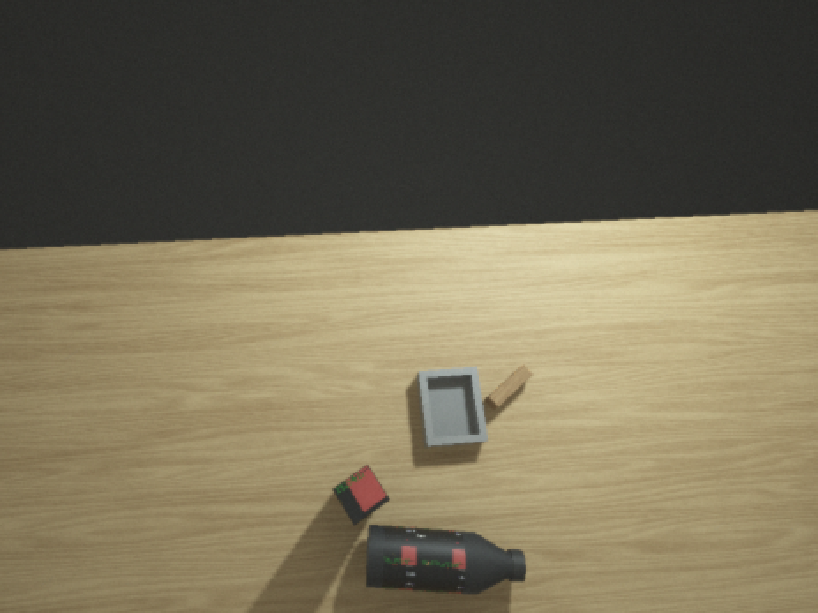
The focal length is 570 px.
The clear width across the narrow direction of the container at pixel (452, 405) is 5.2 centimetres.
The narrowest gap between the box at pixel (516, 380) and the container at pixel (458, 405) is 0.9 centimetres.
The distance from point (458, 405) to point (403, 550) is 17.2 centimetres.
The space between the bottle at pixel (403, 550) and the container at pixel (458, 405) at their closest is 8.3 centimetres.
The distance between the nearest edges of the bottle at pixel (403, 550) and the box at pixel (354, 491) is 1.3 centimetres.
